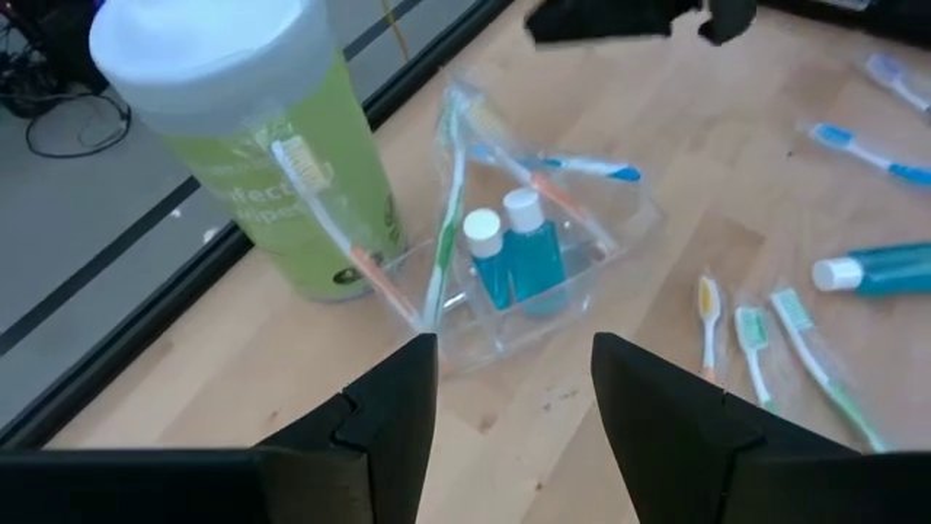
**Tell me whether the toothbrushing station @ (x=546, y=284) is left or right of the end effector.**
right

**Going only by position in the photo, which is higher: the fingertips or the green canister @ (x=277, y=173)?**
The green canister @ (x=277, y=173).

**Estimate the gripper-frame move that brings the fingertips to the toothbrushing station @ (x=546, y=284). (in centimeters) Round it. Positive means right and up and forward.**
(4, -6, 19)

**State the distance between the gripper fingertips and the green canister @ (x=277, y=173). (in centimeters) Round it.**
18

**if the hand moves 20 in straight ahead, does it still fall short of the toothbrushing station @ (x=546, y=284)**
No.

